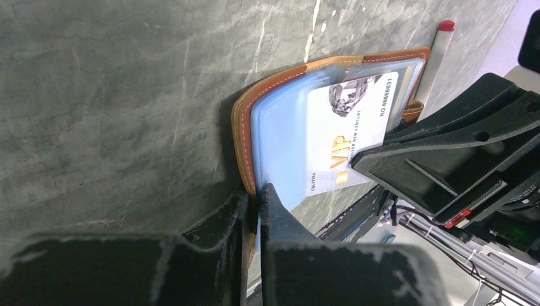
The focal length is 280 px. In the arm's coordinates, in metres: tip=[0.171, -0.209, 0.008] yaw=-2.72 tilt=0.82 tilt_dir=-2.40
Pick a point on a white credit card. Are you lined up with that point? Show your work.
White credit card: pixel (349, 105)
Going straight down, the gripper lands at: (249, 181)
Error right in the picture ≈ 0.060 m
Error up in the picture ≈ 0.032 m
Picture right, in the arm's axes = (cos(yaw), sin(yaw)) = (cos(-2.72), sin(-2.72)) = (-0.912, -0.409)
Picture up, in the arm's axes = (-sin(yaw), cos(yaw)) = (0.409, -0.912)
Move = error right × picture right + error up × picture up = 0.060 × (-0.912, -0.409) + 0.032 × (0.409, -0.912) = (-0.042, -0.054) m
New position = tip + move = (0.171, -0.209) + (-0.042, -0.054) = (0.129, -0.263) m
Distance to move = √((-0.042)² + (-0.054)²) = 0.068 m
Lined up (within 0.02 m)? 0.068 ≥ 0.02, so no
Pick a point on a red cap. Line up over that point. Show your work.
Red cap: pixel (447, 25)
Going straight down, the gripper lands at: (249, 181)
Error right in the picture ≈ 0.232 m
Error up in the picture ≈ 0.049 m
Picture right, in the arm's axes = (cos(yaw), sin(yaw)) = (cos(-2.72), sin(-2.72)) = (-0.912, -0.409)
Picture up, in the arm's axes = (-sin(yaw), cos(yaw)) = (0.409, -0.912)
Move = error right × picture right + error up × picture up = 0.232 × (-0.912, -0.409) + 0.049 × (0.409, -0.912) = (-0.192, -0.140) m
New position = tip + move = (0.171, -0.209) + (-0.192, -0.140) = (-0.021, -0.349) m
Distance to move = √((-0.192)² + (-0.140)²) = 0.238 m
Lined up before moving (within 0.02 m)? 0.238 ≥ 0.02, so no
